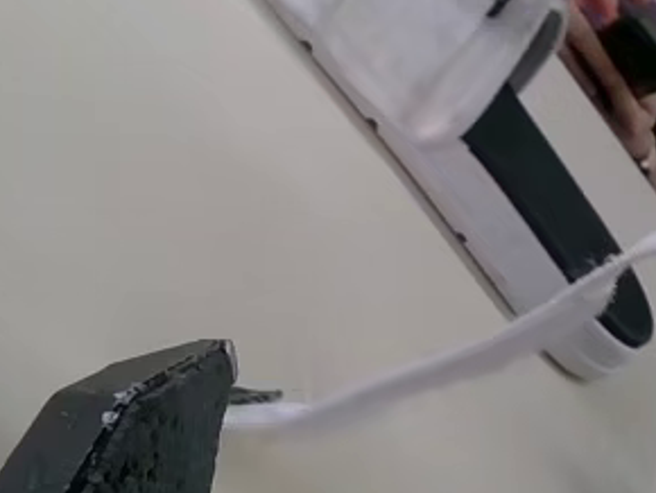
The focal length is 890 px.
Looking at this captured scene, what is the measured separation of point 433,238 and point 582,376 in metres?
0.085

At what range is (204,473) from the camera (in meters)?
0.094

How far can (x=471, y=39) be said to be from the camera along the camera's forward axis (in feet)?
0.971

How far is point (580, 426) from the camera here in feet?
1.025

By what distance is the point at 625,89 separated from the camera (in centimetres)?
80.1

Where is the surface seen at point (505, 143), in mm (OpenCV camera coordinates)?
(66, -38, 328)

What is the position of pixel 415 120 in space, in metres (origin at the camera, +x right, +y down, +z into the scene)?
(0.030, -0.042, 0.306)

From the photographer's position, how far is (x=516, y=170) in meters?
0.320

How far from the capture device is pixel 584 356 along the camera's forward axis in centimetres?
32.0

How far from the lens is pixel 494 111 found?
1.109 feet

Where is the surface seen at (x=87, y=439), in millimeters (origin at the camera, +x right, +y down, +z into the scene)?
(-19, 15, 72)

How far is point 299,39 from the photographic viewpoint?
0.311 m

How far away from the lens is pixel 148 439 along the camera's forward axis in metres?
0.078
